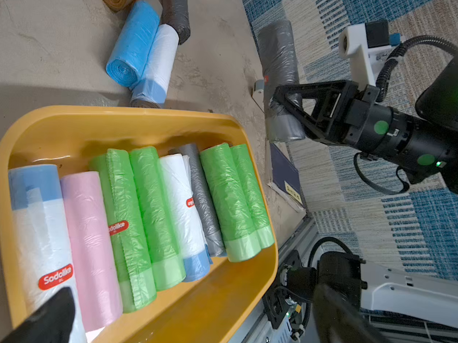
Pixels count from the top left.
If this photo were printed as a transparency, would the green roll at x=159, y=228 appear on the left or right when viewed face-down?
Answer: Right.
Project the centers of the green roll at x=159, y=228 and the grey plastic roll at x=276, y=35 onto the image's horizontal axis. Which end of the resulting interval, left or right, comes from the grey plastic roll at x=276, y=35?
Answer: Right.
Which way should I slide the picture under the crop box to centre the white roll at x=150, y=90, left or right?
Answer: Right.
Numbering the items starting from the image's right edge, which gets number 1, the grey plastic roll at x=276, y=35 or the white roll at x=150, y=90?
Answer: The grey plastic roll.
